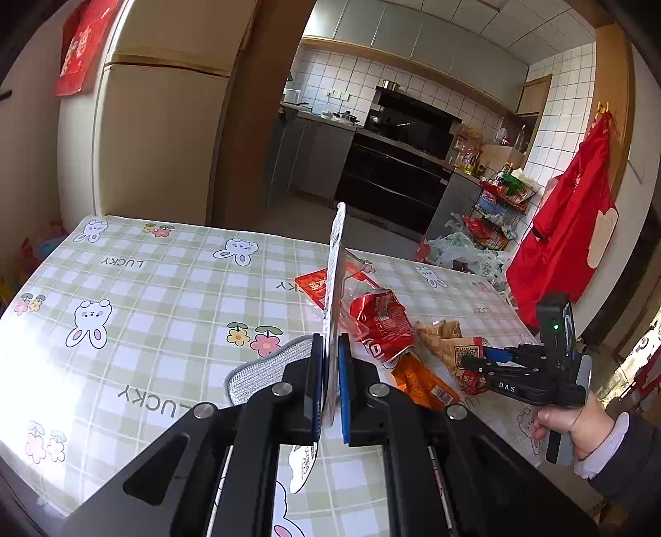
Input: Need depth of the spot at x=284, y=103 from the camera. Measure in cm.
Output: Estimated at 110.5 centimetres.
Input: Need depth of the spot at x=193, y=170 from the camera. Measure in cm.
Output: Estimated at 71.3 centimetres.
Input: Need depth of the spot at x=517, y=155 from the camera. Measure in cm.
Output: Estimated at 141.2 centimetres.
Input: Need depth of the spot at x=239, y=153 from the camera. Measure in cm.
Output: Estimated at 87.0 centimetres.
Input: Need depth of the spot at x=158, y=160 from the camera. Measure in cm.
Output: Estimated at 53.9 centimetres.
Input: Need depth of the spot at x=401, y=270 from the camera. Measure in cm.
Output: Estimated at 60.8 centimetres.
